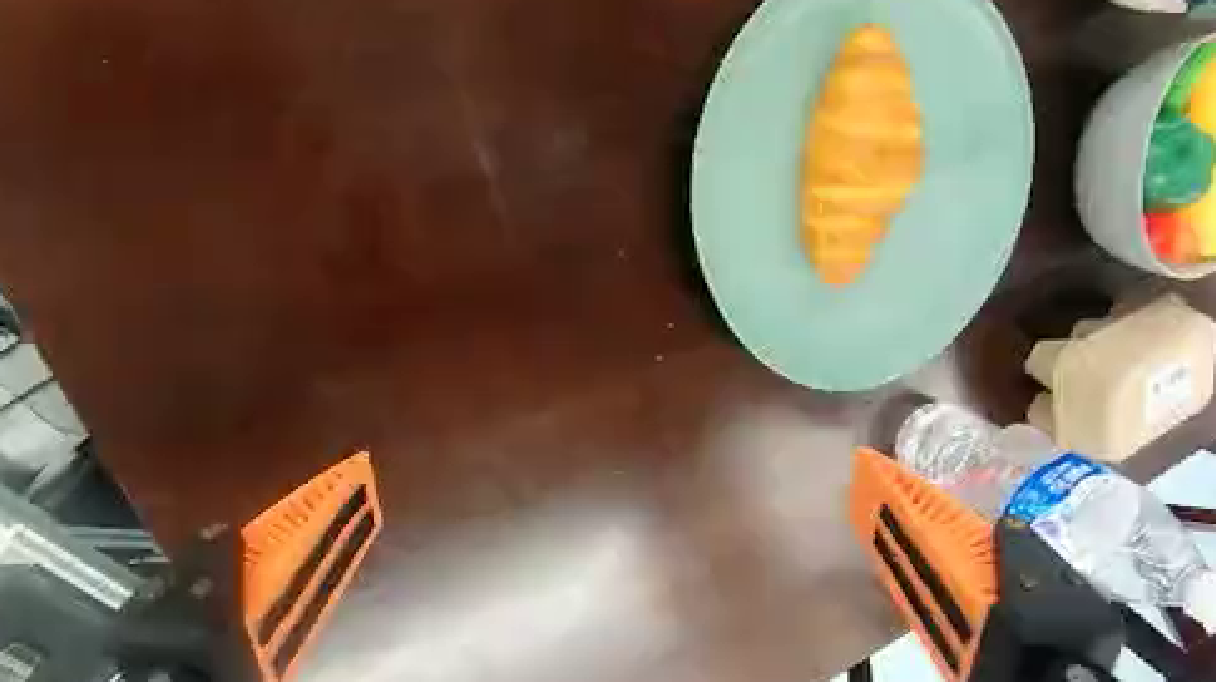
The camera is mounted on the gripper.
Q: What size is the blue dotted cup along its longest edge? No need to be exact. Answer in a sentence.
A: I don't see any blue dotted cup in this image.
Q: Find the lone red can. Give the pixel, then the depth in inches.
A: I can't tell, because I don't see any lone red can.
Q: Give a pixel on a green plate, and its distance along the optical axis in inches.
A: x=753, y=201, 14 inches
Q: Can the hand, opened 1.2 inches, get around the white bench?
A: The camera can't see the white bench from here.
Q: Give the pixel coordinates of the croissant.
A: x=863, y=156
